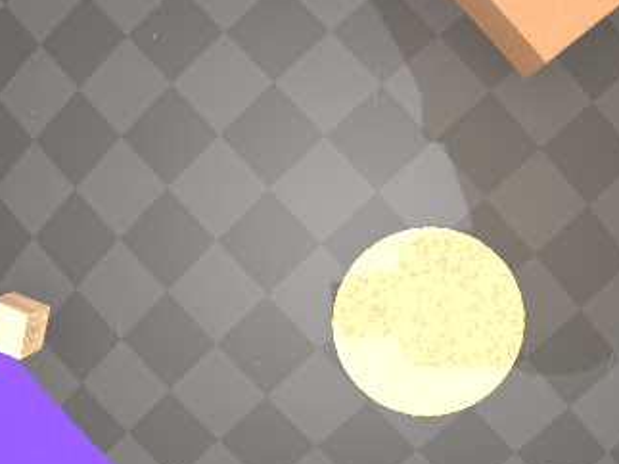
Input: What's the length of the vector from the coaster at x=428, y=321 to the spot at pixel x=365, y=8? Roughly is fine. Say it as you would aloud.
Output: Seventeen centimetres
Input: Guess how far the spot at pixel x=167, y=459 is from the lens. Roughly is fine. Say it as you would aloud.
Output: Thirty-seven centimetres
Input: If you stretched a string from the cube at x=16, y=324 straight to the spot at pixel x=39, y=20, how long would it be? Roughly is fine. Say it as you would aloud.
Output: Eighteen centimetres
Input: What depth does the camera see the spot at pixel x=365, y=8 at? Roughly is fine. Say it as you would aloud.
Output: Thirty-four centimetres
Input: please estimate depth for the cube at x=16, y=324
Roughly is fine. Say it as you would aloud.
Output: Thirty-four centimetres
